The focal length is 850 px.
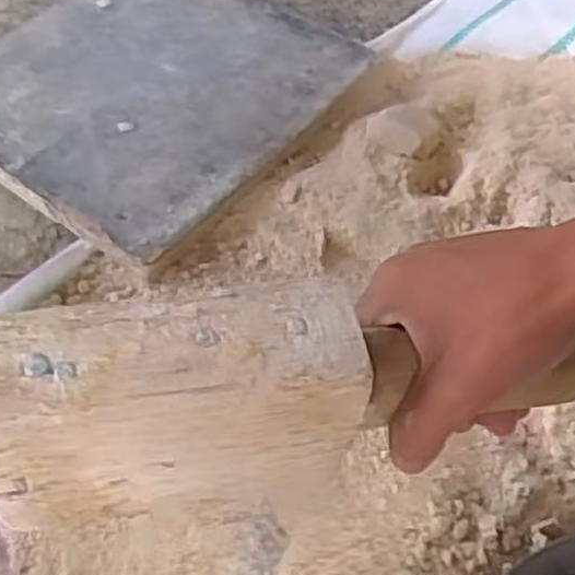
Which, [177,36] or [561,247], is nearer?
[561,247]

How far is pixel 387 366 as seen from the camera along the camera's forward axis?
33.6cm

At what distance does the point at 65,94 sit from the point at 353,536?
358mm

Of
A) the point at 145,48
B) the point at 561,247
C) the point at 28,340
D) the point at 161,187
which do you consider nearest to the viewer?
the point at 28,340

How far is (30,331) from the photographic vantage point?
29.6 centimetres

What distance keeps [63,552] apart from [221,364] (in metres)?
0.170

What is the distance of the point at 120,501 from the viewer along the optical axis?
0.349 m

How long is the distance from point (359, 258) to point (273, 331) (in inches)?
9.13

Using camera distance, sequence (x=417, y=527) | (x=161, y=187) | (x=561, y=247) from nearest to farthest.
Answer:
(x=561, y=247), (x=417, y=527), (x=161, y=187)

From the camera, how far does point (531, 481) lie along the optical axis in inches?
18.48

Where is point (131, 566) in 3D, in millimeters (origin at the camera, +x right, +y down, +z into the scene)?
(-73, 131, 410)

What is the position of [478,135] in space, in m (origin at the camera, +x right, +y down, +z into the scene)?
(0.137, -0.110, 0.602)

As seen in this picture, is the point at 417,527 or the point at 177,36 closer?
the point at 417,527

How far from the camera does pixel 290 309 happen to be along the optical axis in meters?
0.312

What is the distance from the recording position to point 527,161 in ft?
1.801

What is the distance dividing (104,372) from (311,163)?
1.032ft

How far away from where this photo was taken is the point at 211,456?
0.331m

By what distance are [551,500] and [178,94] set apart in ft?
1.186

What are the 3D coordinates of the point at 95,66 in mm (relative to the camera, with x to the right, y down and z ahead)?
(-139, -161, 615)

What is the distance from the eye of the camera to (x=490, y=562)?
1.500 feet

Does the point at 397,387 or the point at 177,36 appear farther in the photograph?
the point at 177,36

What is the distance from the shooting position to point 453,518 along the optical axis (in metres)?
0.462

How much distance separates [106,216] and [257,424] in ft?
0.838
